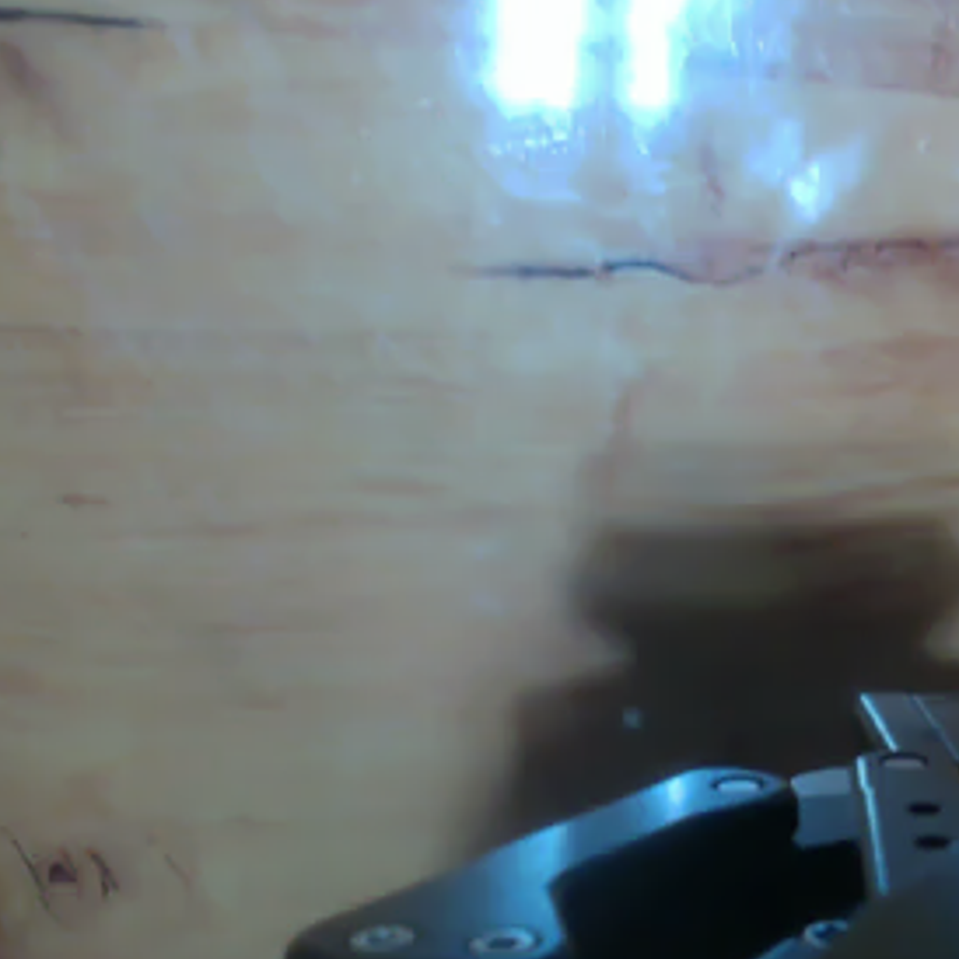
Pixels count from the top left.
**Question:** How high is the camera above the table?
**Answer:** The camera is at 42.4 cm.

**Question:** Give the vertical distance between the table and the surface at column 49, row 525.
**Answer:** Its height is 0.0 cm.

